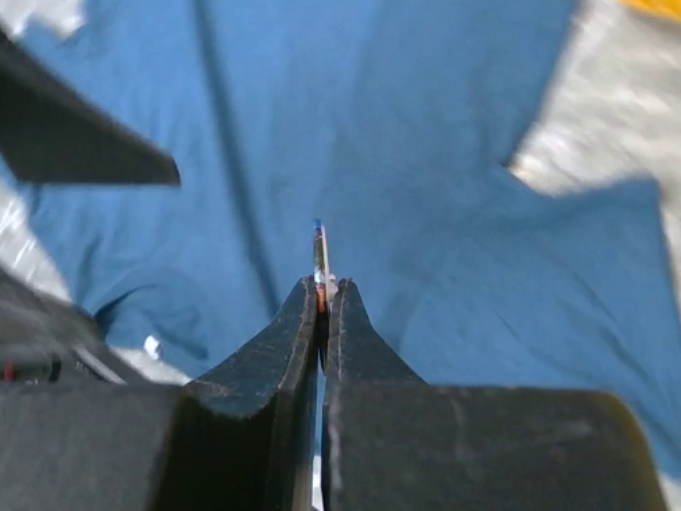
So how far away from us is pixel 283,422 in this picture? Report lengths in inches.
Its depth is about 2.2 inches.
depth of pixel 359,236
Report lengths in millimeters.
Approximately 388 millimeters.
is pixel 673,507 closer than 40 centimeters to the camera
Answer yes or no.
yes
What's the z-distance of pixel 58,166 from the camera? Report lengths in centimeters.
Approximately 21.9 centimeters.
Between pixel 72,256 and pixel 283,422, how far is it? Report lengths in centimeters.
Straight line: 54.4 centimeters.
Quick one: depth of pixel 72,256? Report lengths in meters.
It's roughly 0.531 meters from the lens.
